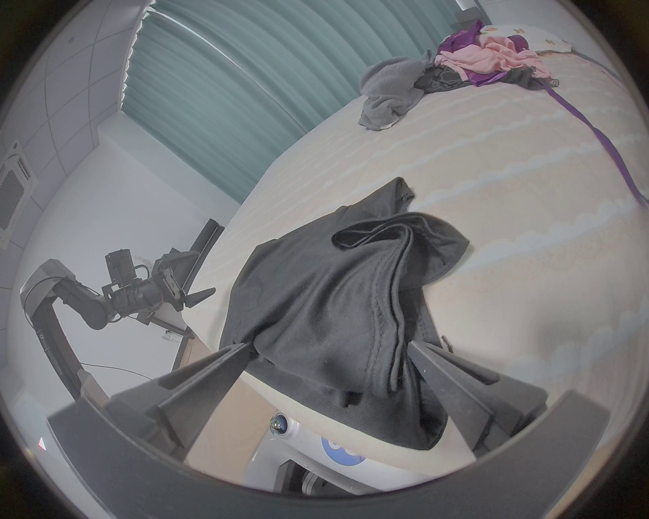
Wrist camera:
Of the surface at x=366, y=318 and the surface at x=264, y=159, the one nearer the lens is the surface at x=366, y=318.
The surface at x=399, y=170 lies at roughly 20 cm from the camera.
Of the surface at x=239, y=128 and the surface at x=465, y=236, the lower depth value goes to the surface at x=465, y=236.
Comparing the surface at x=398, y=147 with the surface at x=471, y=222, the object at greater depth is the surface at x=398, y=147.
